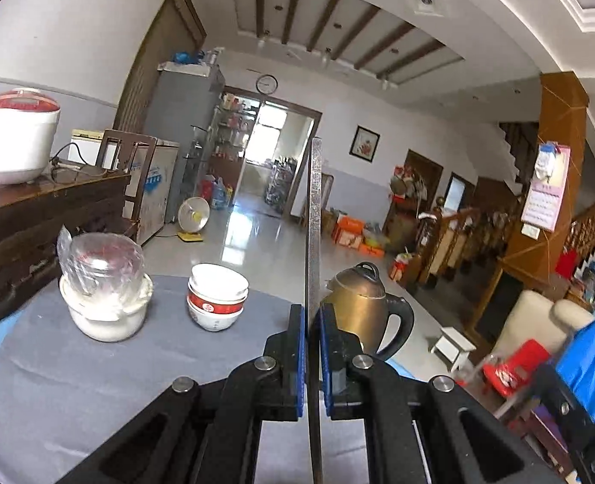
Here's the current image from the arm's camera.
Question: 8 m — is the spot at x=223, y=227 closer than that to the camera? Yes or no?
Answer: yes

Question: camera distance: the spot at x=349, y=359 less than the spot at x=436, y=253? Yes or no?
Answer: yes

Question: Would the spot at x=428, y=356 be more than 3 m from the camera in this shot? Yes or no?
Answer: no

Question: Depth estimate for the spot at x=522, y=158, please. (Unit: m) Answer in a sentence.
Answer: Measured from the camera, the spot at x=522, y=158 is 3.50 m away.

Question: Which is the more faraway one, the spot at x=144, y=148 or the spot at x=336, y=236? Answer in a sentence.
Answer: Of the two, the spot at x=144, y=148 and the spot at x=336, y=236, the farther is the spot at x=336, y=236.

